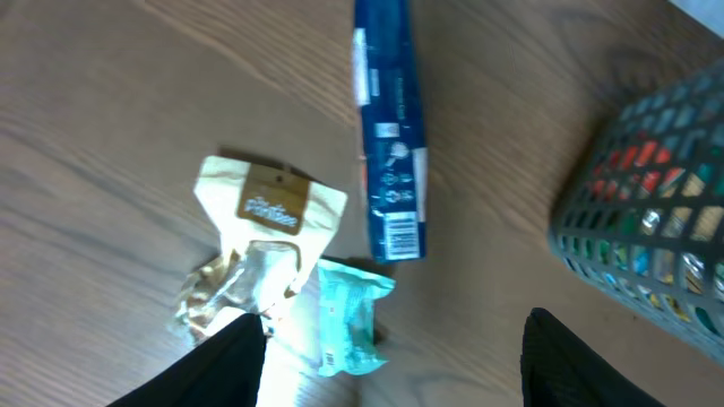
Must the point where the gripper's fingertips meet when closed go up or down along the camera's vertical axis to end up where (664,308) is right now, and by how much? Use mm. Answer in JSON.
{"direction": "down", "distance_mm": 46}

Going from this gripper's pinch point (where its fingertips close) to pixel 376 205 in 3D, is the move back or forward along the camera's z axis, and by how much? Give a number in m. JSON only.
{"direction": "forward", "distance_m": 0.266}

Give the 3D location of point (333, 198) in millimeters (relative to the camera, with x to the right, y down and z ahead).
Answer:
(-35, -7, 422)

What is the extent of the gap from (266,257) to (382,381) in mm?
204

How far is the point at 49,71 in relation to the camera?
0.391 m

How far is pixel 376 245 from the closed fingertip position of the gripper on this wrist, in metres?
0.269

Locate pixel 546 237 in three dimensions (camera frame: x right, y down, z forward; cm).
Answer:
(22.5, 4.2, 45.1)

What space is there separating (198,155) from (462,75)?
32.0 cm

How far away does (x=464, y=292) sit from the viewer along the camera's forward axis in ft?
1.454

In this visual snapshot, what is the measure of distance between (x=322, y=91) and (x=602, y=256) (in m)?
0.331

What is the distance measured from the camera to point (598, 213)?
1.167ft

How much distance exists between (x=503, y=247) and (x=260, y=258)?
11.26 inches

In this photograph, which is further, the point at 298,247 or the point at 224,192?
the point at 298,247

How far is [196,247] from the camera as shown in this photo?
0.409m

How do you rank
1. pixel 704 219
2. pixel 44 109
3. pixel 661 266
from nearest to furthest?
pixel 704 219
pixel 661 266
pixel 44 109

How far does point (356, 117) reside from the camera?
16.78 inches

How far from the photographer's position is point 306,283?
16.64 inches

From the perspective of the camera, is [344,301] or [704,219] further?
[344,301]

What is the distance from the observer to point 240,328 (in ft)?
0.261

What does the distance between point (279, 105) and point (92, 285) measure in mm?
286

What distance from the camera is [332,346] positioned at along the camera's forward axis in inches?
15.33

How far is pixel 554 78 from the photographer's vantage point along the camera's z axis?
45.1 cm

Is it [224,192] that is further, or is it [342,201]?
[342,201]

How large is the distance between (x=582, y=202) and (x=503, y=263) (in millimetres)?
112

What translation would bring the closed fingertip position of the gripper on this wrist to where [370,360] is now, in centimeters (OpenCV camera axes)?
(0.8, 13.4, 29.8)

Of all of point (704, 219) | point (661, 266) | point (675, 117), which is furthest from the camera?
point (675, 117)

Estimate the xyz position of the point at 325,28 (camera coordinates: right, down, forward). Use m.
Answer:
(-0.045, -0.202, 0.421)
